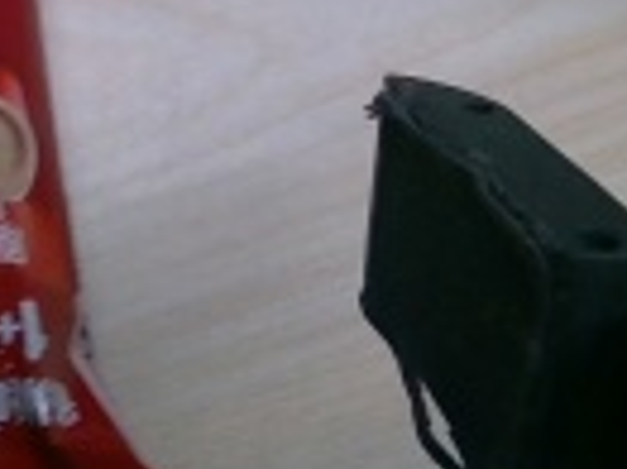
<question>Estimate the distance between the camera and the spot at pixel 236,423.
[A] 7.1 cm
[B] 3.7 cm
[C] 1.9 cm
[D] 13.6 cm</question>
<answer>D</answer>
<question>How far is the spot at pixel 203,428 from me, looking through this camera?
[A] 54.3 cm
[B] 27.0 cm
[C] 13.5 cm
[D] 6.7 cm</question>
<answer>C</answer>
<question>farther from camera: the spot at pixel 447,184 or the spot at pixel 40,184?
[A] the spot at pixel 447,184
[B] the spot at pixel 40,184</question>
<answer>B</answer>
